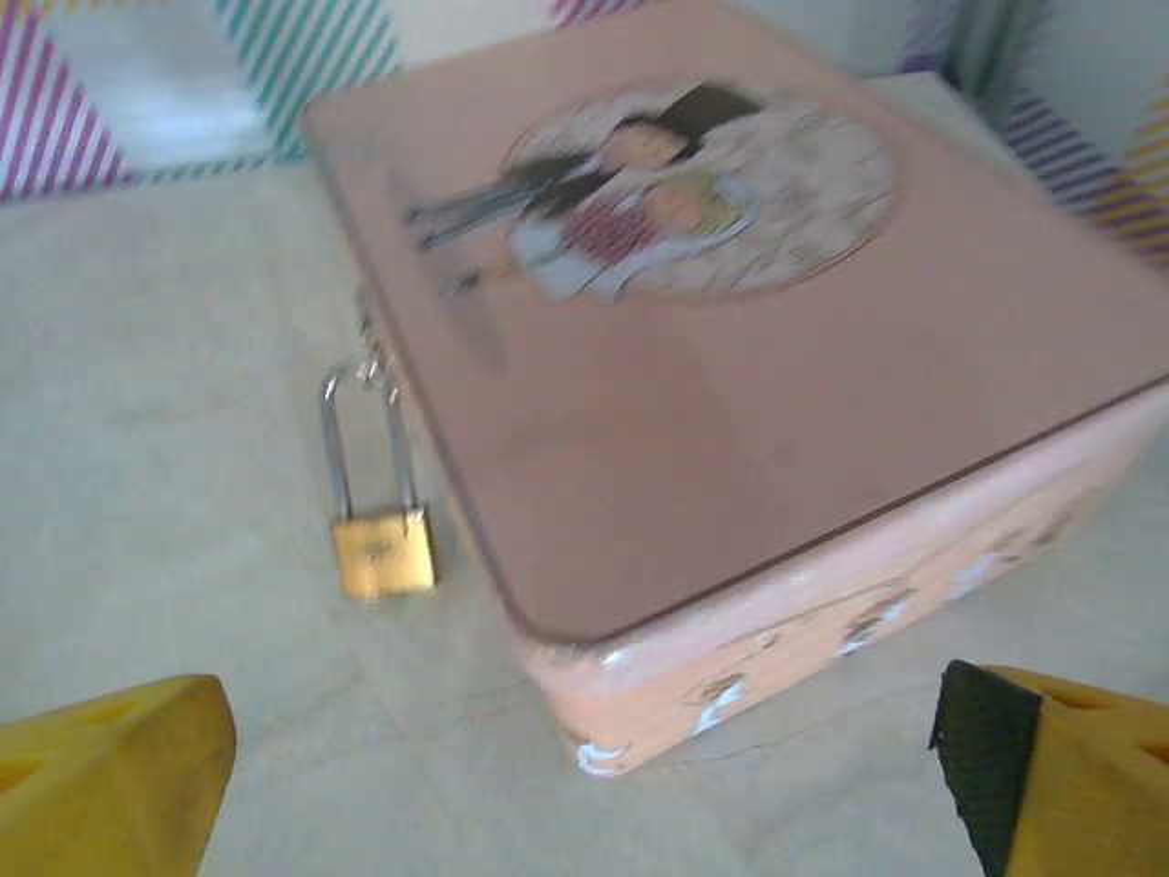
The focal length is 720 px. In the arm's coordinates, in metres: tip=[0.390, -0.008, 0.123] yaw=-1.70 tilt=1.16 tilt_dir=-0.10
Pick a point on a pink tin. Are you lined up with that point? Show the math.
Pink tin: pixel (768, 421)
Spot straight below the gripper: (599, 775)
Offset right in the image ≈ 0.038 m
Offset up in the image ≈ 0.072 m
Image right, in the arm's axes = (cos(yaw), sin(yaw)) = (cos(-1.70), sin(-1.70)) = (-0.129, -0.992)
Image up, in the arm's axes = (-sin(yaw), cos(yaw)) = (0.992, -0.129)
Move = offset right × image right + offset up × image up = 0.038 × (-0.129, -0.992) + 0.072 × (0.992, -0.129) = (0.067, -0.047) m
New position = tip + move = (0.390, -0.008) + (0.067, -0.047) = (0.457, -0.055) m
Distance to move = √(0.067² + (-0.047)²) = 0.082 m
Lined up (within 0.02 m)? 0.082 ≥ 0.02, so no
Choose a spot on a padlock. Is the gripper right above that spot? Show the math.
Padlock: pixel (380, 550)
Spot straight below the gripper: (599, 775)
Offset right in the image ≈ -0.070 m
Offset up in the image ≈ 0.086 m
Image right, in the arm's axes = (cos(yaw), sin(yaw)) = (cos(-1.70), sin(-1.70)) = (-0.129, -0.992)
Image up, in the arm's axes = (-sin(yaw), cos(yaw)) = (0.992, -0.129)
Move = offset right × image right + offset up × image up = -0.070 × (-0.129, -0.992) + 0.086 × (0.992, -0.129) = (0.094, 0.058) m
New position = tip + move = (0.390, -0.008) + (0.094, 0.058) = (0.484, 0.050) m
Distance to move = √(0.094² + 0.058²) = 0.110 m
Lined up (within 0.02 m)? 0.110 ≥ 0.02, so no
